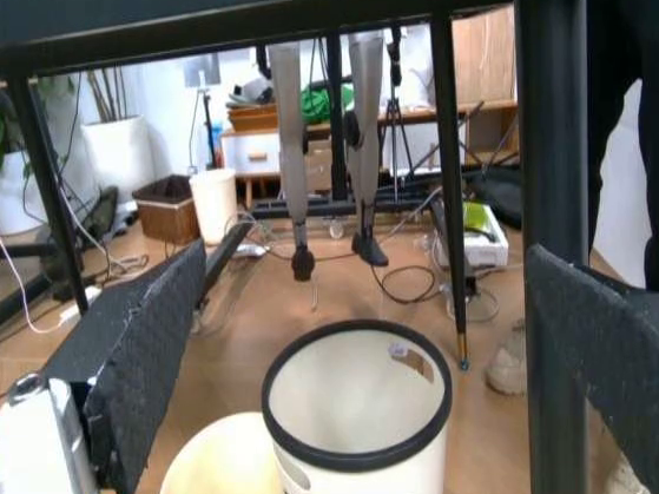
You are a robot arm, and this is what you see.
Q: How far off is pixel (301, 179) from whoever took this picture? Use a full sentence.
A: Pixel (301, 179) sits 1.230 metres from the camera.
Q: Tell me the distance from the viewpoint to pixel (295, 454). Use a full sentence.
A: Pixel (295, 454) sits 0.389 metres from the camera.
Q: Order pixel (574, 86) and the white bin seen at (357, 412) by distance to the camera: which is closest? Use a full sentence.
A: In the depth comparison of pixel (574, 86) and the white bin seen at (357, 412), the closer one is pixel (574, 86).
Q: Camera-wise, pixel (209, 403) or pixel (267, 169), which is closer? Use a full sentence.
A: Looking at pixel (209, 403) and pixel (267, 169), the camera sits closer to pixel (209, 403).
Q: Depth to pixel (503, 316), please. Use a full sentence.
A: In this image, the depth of pixel (503, 316) is roughly 1.374 metres.
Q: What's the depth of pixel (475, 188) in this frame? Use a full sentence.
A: Looking through the camera, pixel (475, 188) is about 2.199 metres away.
